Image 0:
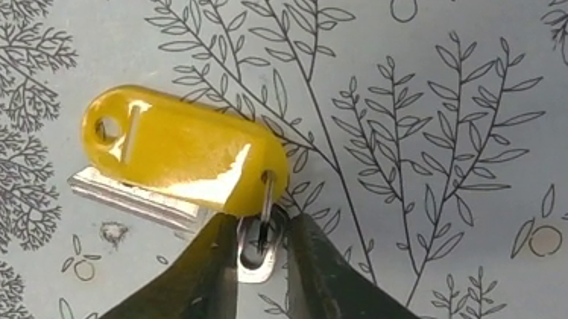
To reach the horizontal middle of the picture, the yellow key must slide right.
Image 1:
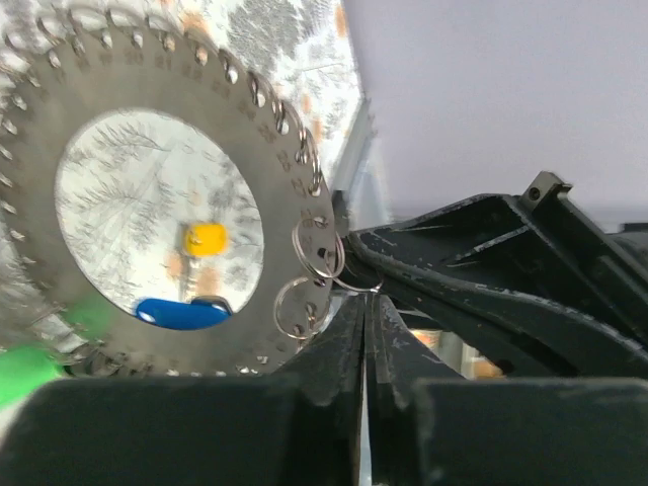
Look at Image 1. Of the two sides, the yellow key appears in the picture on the left.
